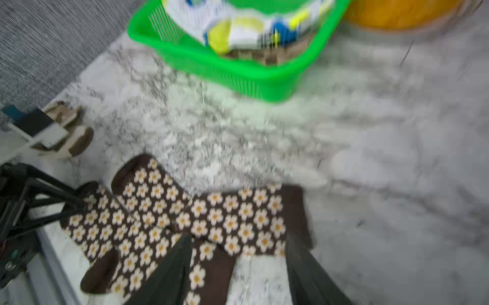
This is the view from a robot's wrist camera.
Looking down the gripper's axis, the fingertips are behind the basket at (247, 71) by 17cm.
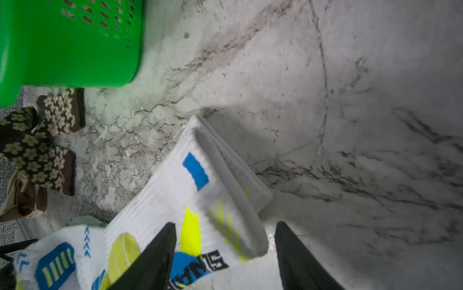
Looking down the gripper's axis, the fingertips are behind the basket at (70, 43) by 8cm.
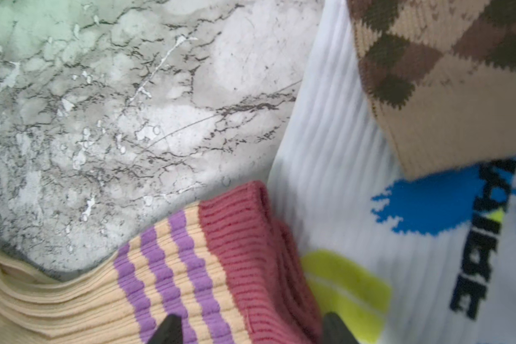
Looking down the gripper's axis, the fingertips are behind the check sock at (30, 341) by 7cm.
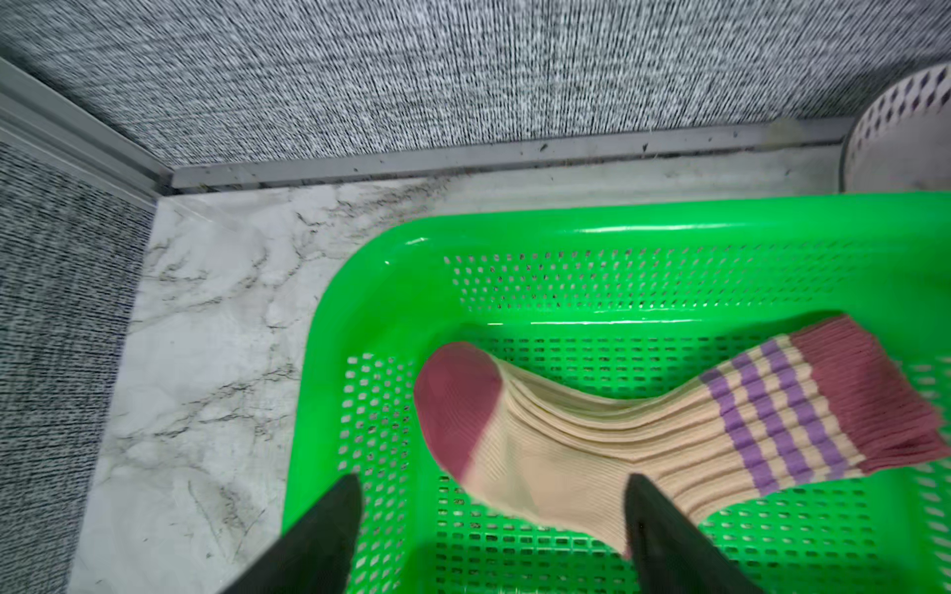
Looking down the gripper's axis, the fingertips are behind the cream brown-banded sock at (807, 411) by 9cm.
